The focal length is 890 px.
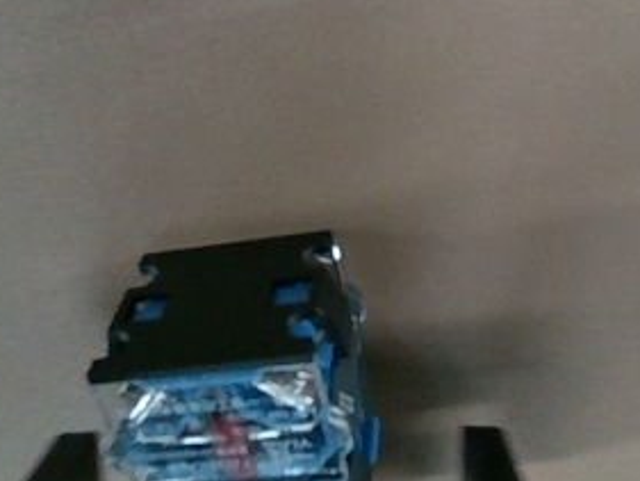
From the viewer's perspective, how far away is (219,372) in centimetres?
12.4

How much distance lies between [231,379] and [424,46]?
53 millimetres

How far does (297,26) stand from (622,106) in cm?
4.7

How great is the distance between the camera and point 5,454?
0.179m

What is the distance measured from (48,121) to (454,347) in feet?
0.251

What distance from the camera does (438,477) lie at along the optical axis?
6.90 inches

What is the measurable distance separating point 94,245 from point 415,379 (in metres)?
0.060

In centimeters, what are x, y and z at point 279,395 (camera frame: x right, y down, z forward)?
(-0.6, 2.1, 12.5)

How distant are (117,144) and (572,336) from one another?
81 mm

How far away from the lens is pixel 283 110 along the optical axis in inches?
5.02

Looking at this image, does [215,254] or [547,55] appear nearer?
[547,55]

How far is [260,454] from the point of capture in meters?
0.131

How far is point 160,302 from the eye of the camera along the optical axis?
0.450 feet

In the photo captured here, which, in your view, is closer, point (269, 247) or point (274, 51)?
point (274, 51)

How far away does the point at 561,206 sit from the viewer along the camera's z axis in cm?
13.4

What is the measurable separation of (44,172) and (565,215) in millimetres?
81

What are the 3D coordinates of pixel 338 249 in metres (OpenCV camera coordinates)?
(0.003, 0.001, 0.142)

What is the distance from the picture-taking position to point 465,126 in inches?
5.00

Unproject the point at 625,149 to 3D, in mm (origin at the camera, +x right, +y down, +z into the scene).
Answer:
(45, -13, 127)

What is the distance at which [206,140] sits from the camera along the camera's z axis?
131 mm
